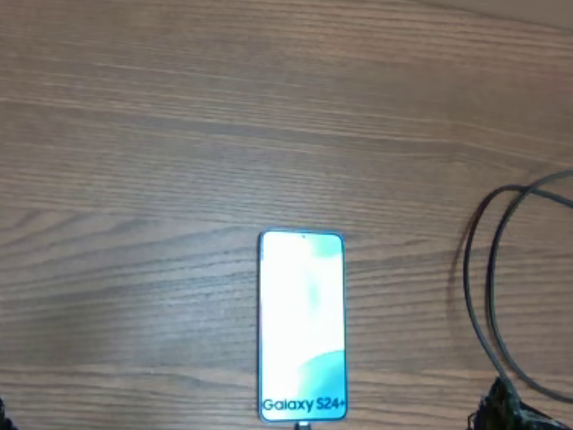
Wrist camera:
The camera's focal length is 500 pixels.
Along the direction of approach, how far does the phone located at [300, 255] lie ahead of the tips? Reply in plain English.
Close to 30.7 centimeters.
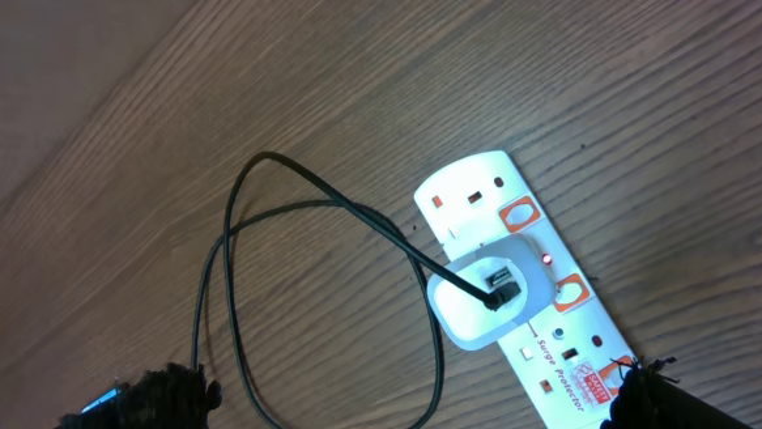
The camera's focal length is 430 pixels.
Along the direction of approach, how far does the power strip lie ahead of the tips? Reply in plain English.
Close to 17.6 centimeters.
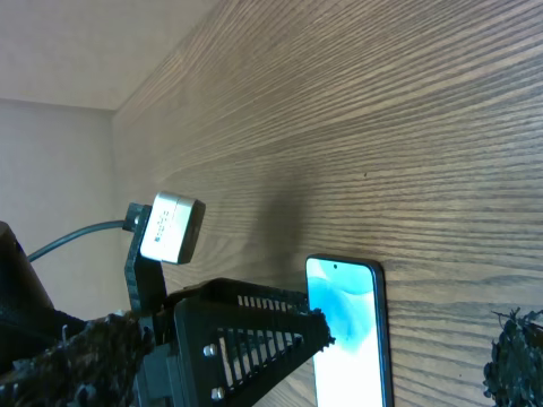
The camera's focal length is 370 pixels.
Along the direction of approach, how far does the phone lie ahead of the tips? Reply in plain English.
Close to 11.2 centimeters.
